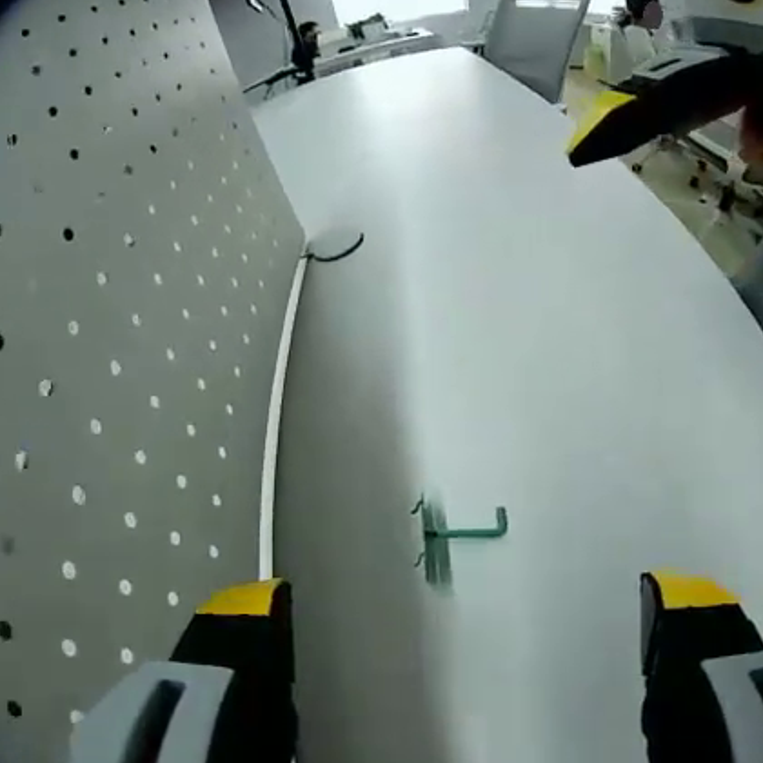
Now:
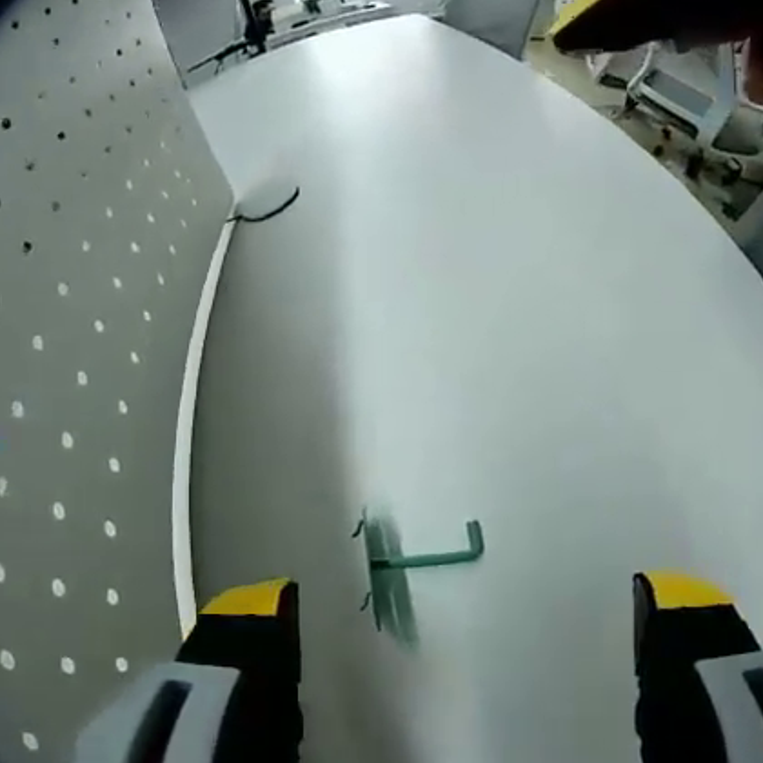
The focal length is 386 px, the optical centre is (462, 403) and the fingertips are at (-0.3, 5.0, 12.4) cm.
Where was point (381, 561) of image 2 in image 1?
[431, 531]
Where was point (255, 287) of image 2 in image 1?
[329, 322]
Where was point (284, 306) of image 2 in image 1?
[356, 339]
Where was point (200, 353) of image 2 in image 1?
[283, 382]
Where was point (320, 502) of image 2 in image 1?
[386, 486]
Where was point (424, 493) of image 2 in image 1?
[466, 483]
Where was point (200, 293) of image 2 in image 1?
[282, 325]
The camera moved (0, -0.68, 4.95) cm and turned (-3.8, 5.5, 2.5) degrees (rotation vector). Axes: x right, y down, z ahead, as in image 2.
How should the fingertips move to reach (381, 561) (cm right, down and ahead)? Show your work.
Match in image 1: (431, 531)
Lens distortion: too large to triangulate
Depth ≈ 12.5 cm
Right of the camera ≈ -2.8 cm
Down from the camera ≈ 5.5 cm
Offset = (right, down, depth) - fingertips = (-2.8, 5.5, 12.5) - (-0.3, 5.0, 12.4) = (-2.5, 0.5, 0.1) cm
Between the fingers? maybe
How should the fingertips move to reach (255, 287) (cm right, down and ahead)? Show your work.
Match in image 1: (329, 322)
Lens distortion: too large to triangulate
Depth ≈ 20.4 cm
Right of the camera ≈ -12.7 cm
Down from the camera ≈ -7.1 cm
Offset = (right, down, depth) - fingertips = (-12.7, -7.1, 20.4) - (-0.3, 5.0, 12.4) = (-12.4, -12.1, 8.0) cm
Between the fingers? no
